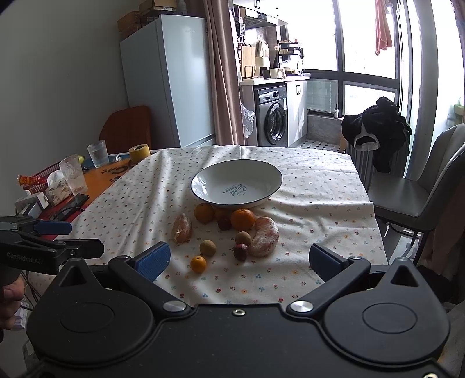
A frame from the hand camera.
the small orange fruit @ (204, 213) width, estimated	0.04 metres
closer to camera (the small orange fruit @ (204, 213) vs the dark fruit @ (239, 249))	the dark fruit
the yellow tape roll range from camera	0.73 metres
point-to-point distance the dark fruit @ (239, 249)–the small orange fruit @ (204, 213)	0.12 metres
